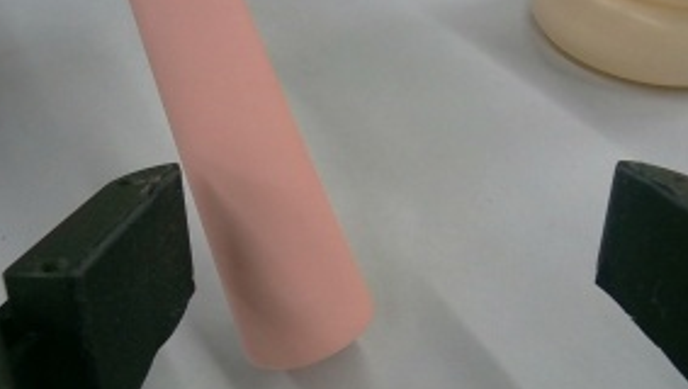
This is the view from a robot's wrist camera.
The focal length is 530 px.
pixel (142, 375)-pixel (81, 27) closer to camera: pixel (142, 375)
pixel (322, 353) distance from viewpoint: 11.9 centimetres
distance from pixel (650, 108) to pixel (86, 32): 23.5 centimetres
